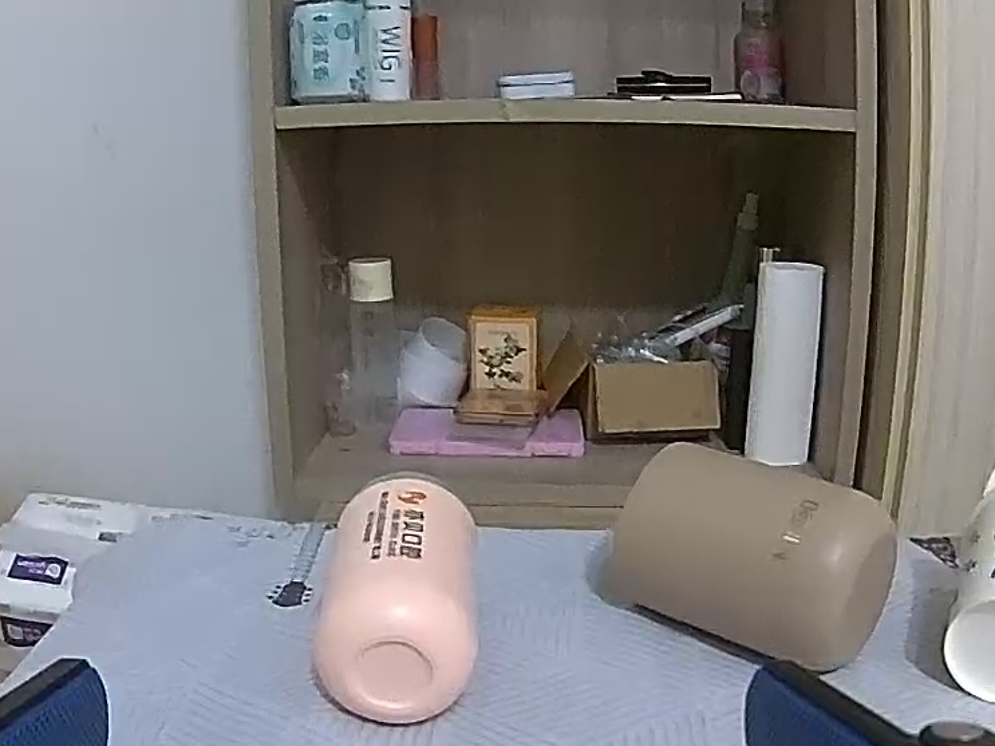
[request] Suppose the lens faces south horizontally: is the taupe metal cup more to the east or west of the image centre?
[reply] west
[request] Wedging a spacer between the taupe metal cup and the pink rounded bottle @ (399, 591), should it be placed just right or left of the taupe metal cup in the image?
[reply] left
